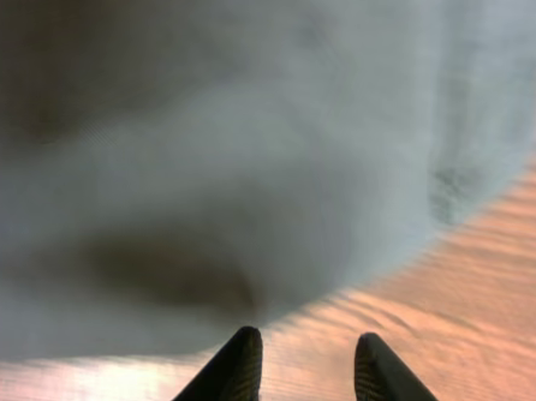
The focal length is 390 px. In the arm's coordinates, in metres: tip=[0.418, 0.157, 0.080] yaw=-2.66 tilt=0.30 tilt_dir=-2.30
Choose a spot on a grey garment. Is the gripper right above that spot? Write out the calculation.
Grey garment: at (209, 150)
Going straight down, the gripper lands at: (255, 220)
Offset right in the image ≈ -0.017 m
Offset up in the image ≈ 0.033 m
Image right, in the arm's axes = (cos(yaw), sin(yaw)) = (cos(-2.66), sin(-2.66)) = (-0.886, -0.463)
Image up, in the arm's axes = (-sin(yaw), cos(yaw)) = (0.463, -0.886)
Move = offset right × image right + offset up × image up = -0.017 × (-0.886, -0.463) + 0.033 × (0.463, -0.886) = (0.030, -0.021) m
Goal = tip + move = (0.418, 0.157) + (0.030, -0.021) = (0.448, 0.136) m
Distance to move = √(0.030² + (-0.021)²) = 0.037 m
Lined up (within 0.02 m)? 0.037 ≥ 0.02, so no
